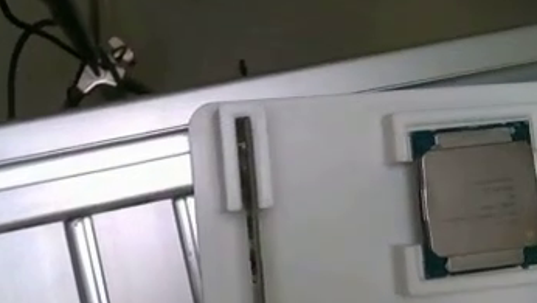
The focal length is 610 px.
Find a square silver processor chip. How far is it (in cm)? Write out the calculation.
Location: (481, 212)
Opposite edges: (473, 129), (486, 268)
Size in pixels = √((486 - 473)² + (268 - 129)²) = 140 px
Actual size ≈ 4.9 cm
Distance from the camera = focal length × actual size / size in pixels = 610 × 4.9 / 140 = 21.4 cm
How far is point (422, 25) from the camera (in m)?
1.117
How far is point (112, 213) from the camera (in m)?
0.223
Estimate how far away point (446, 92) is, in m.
0.226
